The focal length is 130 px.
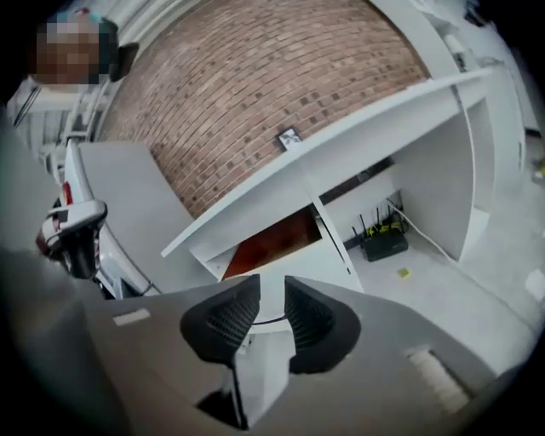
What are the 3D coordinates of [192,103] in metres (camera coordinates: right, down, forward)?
(-0.503, -0.689, 0.587)

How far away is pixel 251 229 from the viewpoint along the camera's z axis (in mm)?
248

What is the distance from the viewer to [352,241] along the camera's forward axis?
0.79 m

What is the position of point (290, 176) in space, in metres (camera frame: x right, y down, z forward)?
(0.030, -0.057, 0.199)

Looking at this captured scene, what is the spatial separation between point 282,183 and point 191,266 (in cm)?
70.7

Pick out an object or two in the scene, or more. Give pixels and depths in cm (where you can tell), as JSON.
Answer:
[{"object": "drawer", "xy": [274, 241]}, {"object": "router", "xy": [383, 243], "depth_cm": 65.3}]

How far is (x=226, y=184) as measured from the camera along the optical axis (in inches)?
30.20

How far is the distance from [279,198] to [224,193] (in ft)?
2.17

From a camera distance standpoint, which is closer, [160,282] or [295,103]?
[160,282]

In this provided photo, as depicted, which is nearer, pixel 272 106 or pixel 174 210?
pixel 272 106

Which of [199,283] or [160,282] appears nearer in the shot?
[160,282]

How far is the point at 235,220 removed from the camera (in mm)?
242

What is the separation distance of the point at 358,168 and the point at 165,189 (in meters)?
0.98

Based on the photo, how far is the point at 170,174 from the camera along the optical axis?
2.525 ft

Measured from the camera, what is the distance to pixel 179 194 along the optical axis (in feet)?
2.70

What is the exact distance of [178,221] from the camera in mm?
686

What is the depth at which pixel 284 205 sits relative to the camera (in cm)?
22.2

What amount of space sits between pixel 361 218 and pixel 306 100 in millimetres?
774
